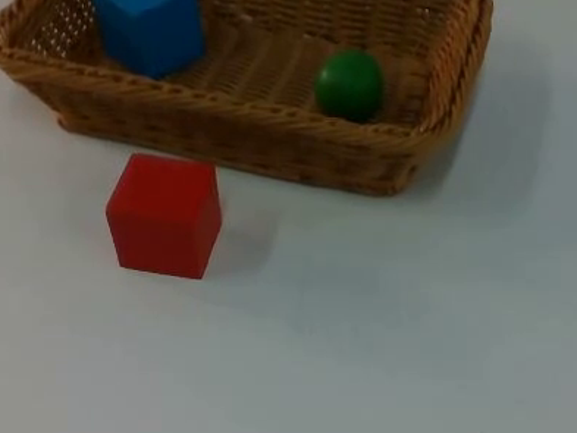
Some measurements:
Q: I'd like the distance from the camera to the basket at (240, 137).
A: 548 millimeters
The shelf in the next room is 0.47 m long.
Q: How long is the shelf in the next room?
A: The shelf in the next room is 0.47 m long.
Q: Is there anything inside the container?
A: Yes, there are objects inside it.
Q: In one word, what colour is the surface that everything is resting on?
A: White
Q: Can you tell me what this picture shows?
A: A red cube sits on a pale surface in front of a brown wicker basket that holds a blue block and a green ball.
